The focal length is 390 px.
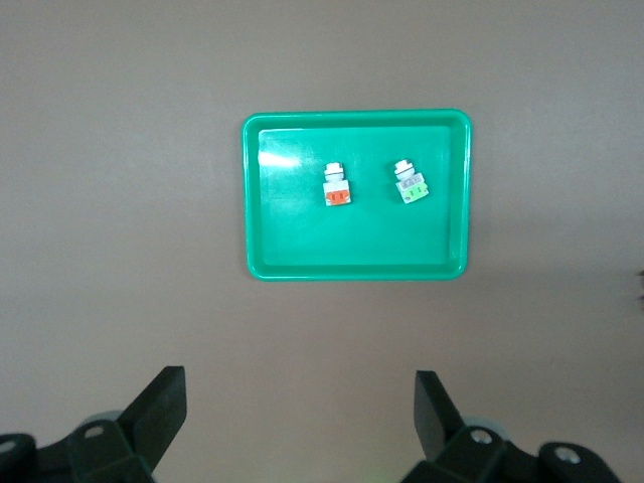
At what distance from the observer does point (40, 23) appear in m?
0.583

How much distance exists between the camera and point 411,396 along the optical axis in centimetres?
65.6

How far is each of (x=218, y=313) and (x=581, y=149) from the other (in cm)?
62.2

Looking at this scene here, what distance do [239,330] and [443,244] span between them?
35.9cm

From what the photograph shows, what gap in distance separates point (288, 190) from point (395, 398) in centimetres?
39.1

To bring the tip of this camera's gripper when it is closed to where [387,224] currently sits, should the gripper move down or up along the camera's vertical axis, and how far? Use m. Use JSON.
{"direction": "up", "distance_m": 0.095}

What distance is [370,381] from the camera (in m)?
0.654

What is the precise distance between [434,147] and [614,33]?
0.980 feet

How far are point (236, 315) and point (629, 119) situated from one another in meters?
0.675

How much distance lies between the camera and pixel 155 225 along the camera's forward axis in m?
0.625

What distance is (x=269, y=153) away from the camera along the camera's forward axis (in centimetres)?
60.1

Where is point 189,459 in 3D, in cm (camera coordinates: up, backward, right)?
(-38.0, -68.8, -24.1)

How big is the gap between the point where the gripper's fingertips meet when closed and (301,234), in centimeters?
46.3

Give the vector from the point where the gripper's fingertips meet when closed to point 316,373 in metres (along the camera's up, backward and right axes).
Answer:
(-0.153, -0.491, -0.004)

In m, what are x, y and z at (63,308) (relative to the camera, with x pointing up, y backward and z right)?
(-0.105, -0.651, -0.440)

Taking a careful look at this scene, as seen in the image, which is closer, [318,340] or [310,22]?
[310,22]

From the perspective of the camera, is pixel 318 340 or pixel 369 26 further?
pixel 318 340

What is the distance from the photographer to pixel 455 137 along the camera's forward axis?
0.580 metres

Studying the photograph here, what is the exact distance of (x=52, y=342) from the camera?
2.169ft

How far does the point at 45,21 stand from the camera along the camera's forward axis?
58.2cm

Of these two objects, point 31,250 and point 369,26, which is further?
point 31,250

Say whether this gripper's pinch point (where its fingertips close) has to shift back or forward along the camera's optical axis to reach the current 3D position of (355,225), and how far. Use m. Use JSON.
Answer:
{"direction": "forward", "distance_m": 0.450}

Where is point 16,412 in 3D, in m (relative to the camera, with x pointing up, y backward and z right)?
(-0.293, -0.683, -0.544)

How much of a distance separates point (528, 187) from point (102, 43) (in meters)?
0.686

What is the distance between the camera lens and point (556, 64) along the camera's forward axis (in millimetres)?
569
